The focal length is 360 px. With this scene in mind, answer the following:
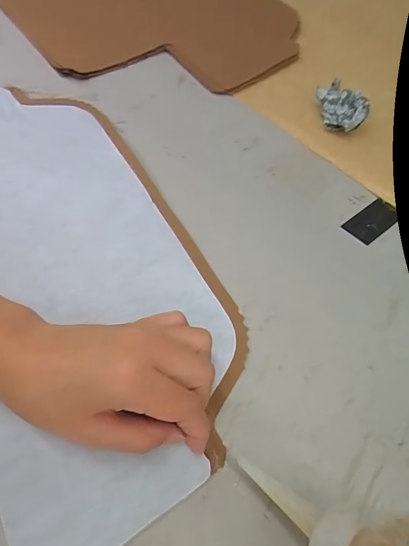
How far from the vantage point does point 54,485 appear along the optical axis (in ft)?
0.704

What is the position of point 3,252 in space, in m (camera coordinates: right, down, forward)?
(-0.162, -0.017, 0.290)

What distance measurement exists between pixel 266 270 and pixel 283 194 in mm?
88

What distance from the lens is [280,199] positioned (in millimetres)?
340

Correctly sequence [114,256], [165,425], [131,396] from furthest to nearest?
1. [114,256]
2. [165,425]
3. [131,396]

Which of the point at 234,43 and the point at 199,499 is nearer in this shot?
the point at 199,499

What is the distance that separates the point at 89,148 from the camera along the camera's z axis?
1.147ft

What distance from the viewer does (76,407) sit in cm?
18.6

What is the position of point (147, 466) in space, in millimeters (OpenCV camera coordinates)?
(-36, 121, 224)

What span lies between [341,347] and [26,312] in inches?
8.73

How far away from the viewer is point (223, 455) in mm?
230

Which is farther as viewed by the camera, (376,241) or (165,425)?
(376,241)

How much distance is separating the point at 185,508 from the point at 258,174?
0.283 meters

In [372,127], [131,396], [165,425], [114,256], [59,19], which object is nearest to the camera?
[131,396]

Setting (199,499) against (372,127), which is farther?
(372,127)

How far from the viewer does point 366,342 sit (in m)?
0.274

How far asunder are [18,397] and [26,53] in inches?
16.07

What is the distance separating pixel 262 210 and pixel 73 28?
446mm

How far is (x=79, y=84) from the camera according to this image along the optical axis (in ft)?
1.308

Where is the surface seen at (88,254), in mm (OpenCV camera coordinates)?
(-96, -15, 296)

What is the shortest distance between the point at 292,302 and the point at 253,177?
0.134 m

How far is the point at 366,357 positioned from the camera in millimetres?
268

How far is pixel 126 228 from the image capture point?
31.0 cm
